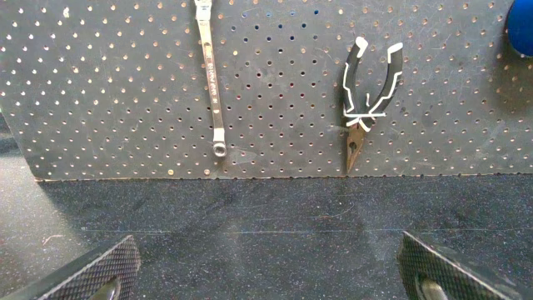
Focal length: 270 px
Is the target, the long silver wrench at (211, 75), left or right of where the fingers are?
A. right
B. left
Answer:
B. left
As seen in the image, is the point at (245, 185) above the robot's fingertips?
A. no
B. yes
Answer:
B. yes
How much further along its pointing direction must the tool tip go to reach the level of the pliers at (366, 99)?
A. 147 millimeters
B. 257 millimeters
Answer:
B. 257 millimeters
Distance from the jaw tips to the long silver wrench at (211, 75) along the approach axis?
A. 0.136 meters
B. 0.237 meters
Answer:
B. 0.237 meters
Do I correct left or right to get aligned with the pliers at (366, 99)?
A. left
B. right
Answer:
B. right
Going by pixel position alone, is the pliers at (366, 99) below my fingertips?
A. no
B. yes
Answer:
A. no
